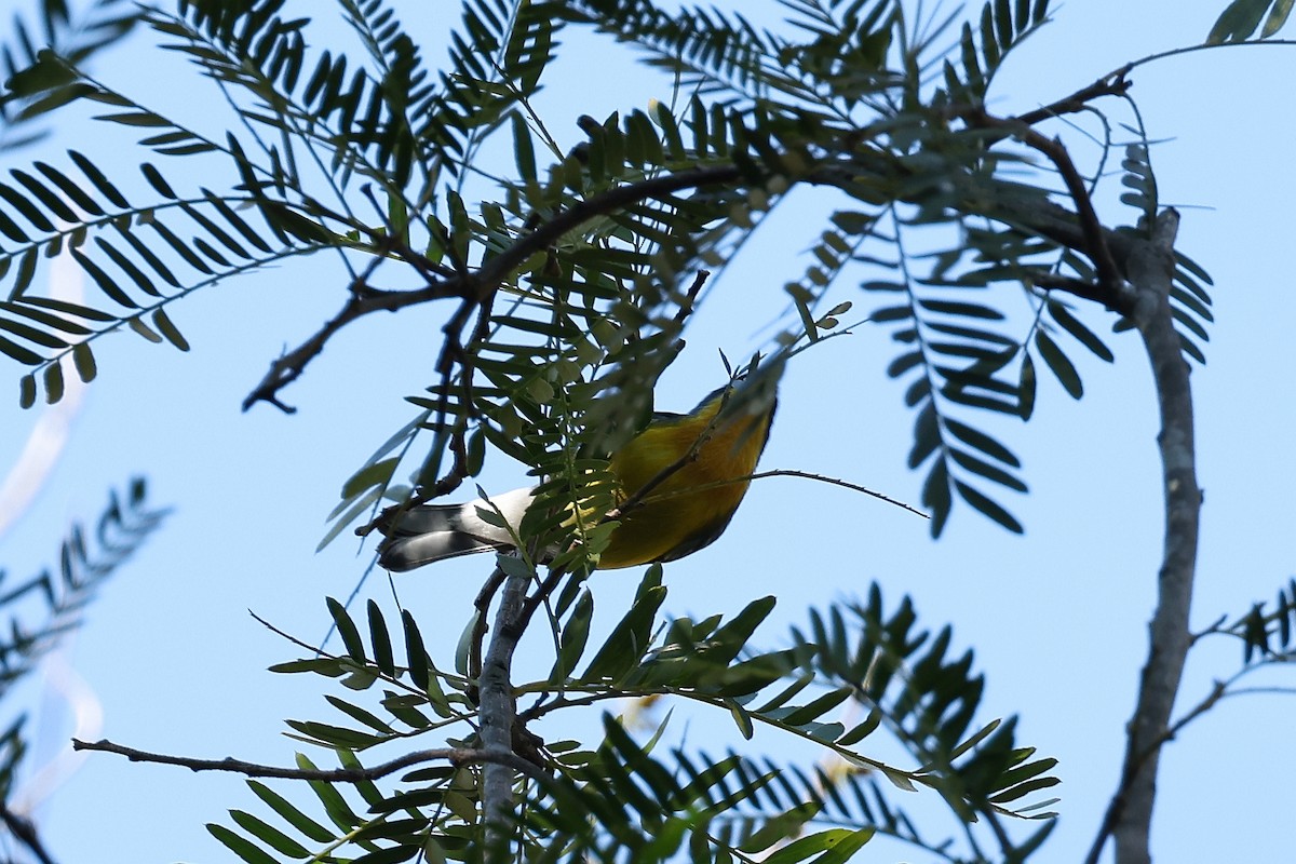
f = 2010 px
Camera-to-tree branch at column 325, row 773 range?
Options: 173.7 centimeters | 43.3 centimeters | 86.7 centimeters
43.3 centimeters
